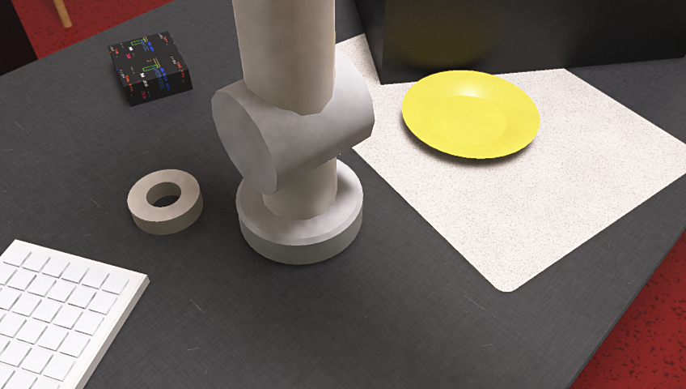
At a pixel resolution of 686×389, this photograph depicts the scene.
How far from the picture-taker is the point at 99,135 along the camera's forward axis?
2.024 ft

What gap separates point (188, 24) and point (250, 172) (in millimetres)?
402

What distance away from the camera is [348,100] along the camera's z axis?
1.401 feet

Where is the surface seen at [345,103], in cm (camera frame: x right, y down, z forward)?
(0.2, -6.7, 42.6)

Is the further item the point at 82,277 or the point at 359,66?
the point at 359,66

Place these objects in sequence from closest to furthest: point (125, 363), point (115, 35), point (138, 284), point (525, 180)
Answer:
1. point (125, 363)
2. point (138, 284)
3. point (525, 180)
4. point (115, 35)

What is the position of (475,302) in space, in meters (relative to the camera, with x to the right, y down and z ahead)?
(0.110, 0.090, 0.477)

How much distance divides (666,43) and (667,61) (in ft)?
0.095

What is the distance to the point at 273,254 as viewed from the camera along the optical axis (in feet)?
1.624

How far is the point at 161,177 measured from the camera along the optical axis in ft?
1.798

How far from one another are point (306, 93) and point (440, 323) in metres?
0.213

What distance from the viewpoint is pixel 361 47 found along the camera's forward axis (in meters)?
0.725

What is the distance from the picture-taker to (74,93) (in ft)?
2.185

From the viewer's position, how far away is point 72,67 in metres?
0.700

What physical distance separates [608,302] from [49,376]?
1.438ft

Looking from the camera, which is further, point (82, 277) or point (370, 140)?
point (370, 140)

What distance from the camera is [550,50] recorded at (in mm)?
672
